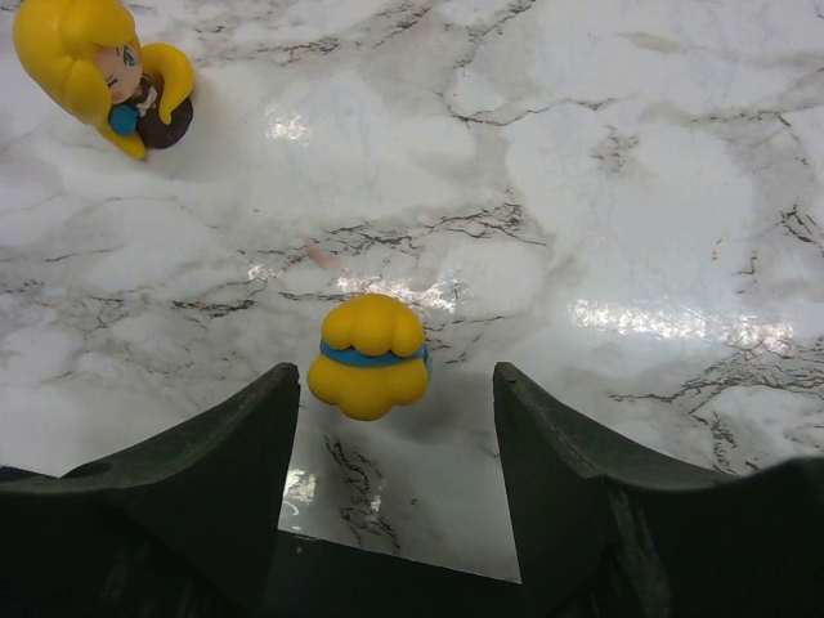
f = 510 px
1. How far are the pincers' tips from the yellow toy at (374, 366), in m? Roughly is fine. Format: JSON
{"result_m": 0.03}
